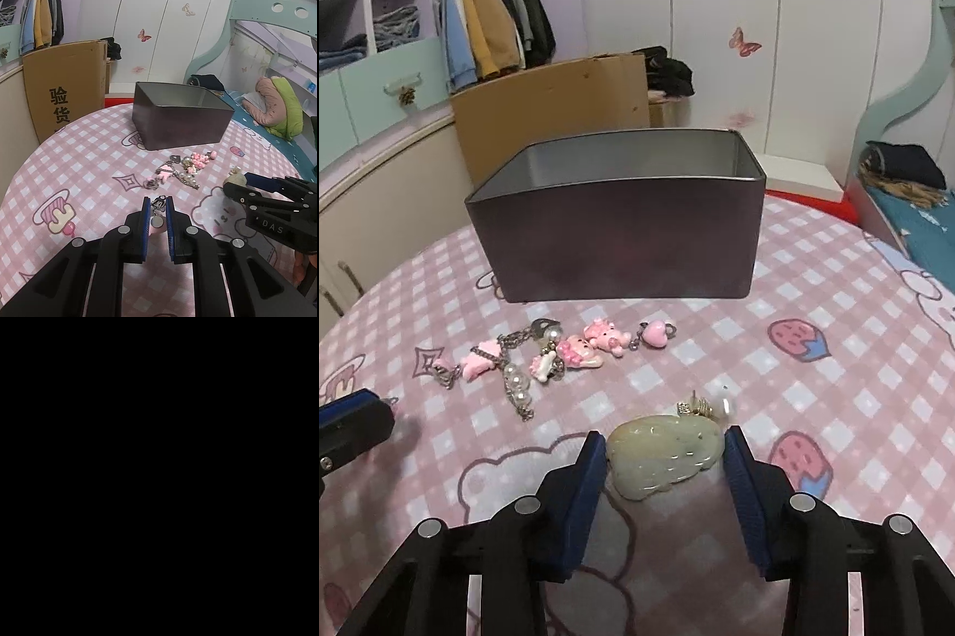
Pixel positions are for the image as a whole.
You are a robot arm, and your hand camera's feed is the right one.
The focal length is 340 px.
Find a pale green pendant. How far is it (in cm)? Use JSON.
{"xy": [662, 453], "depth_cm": 11.9}
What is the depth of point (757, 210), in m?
0.135
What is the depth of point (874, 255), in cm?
20.4
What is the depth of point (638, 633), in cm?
8.5
